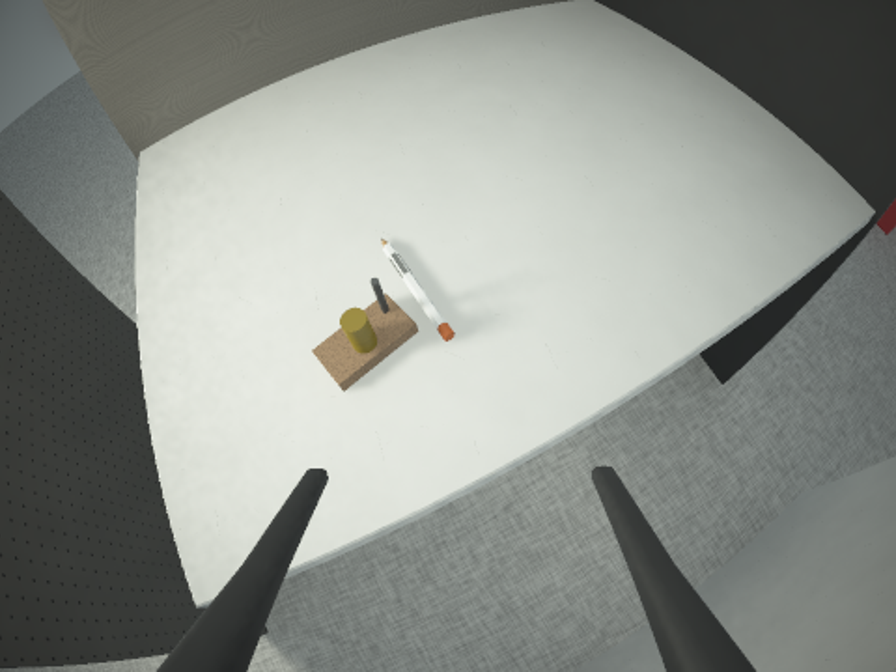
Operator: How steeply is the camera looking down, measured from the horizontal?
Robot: 61 degrees
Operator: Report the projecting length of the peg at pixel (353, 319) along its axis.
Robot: 1.5 inches
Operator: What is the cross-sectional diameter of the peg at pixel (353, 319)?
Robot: 0.9 inches
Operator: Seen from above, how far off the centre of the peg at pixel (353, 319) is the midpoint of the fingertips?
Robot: 7.0 inches
